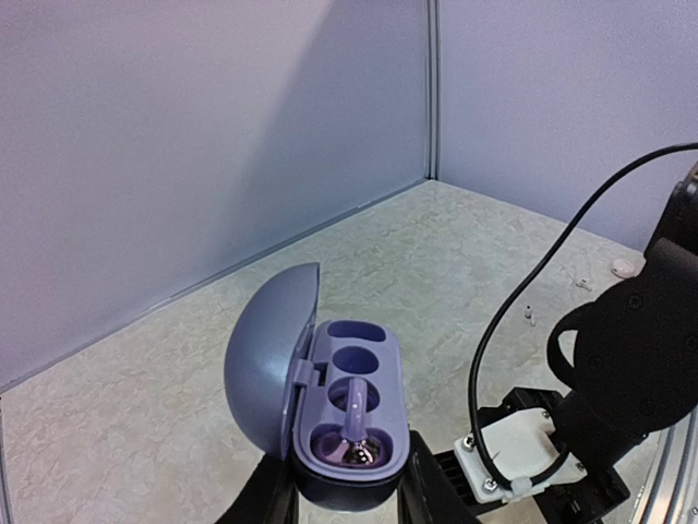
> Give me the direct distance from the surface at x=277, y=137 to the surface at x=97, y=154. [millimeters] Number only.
334
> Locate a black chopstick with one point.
not in view
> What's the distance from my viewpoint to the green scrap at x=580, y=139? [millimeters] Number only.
can't see any green scrap
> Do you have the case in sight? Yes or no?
yes
